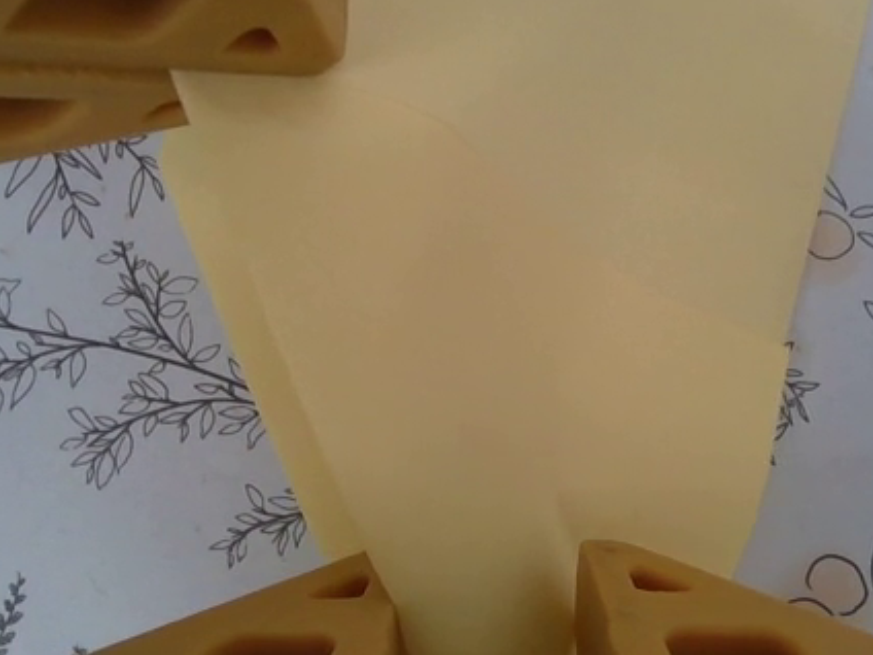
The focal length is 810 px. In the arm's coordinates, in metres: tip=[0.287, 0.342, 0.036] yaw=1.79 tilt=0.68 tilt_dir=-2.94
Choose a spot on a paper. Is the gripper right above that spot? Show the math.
Paper: at (552, 209)
Going straight down, the gripper lands at: (498, 584)
Offset right in the image ≈ 0.008 m
Offset up in the image ≈ 0.050 m
Image right, in the arm's axes = (cos(yaw), sin(yaw)) = (cos(1.79), sin(1.79)) = (-0.217, 0.976)
Image up, in the arm's axes = (-sin(yaw), cos(yaw)) = (-0.976, -0.217)
Move = offset right * image right + offset up * image up = 0.008 * (-0.217, 0.976) + 0.050 * (-0.976, -0.217) = (-0.051, -0.003) m
New position = tip + move = (0.287, 0.342) + (-0.051, -0.003) = (0.236, 0.339) m
Length of the move = sqrt((-0.051)^2 + (-0.003)^2) = 0.051 m
Lined up (within 0.02 m)? 0.051 >= 0.02, so no
